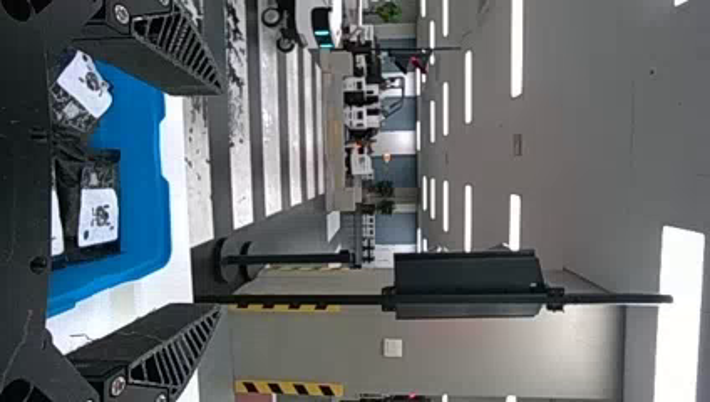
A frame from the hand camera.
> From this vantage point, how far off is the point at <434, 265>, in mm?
The point at <434, 265> sits about 1794 millimeters away.
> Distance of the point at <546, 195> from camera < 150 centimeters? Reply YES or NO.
NO.
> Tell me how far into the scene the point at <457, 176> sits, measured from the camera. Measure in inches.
That's 296.8 inches.
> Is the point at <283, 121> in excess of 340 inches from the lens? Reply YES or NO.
NO.
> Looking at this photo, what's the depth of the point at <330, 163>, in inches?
The depth is 284.6 inches.
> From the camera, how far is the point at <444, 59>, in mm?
It's 8482 millimeters away.
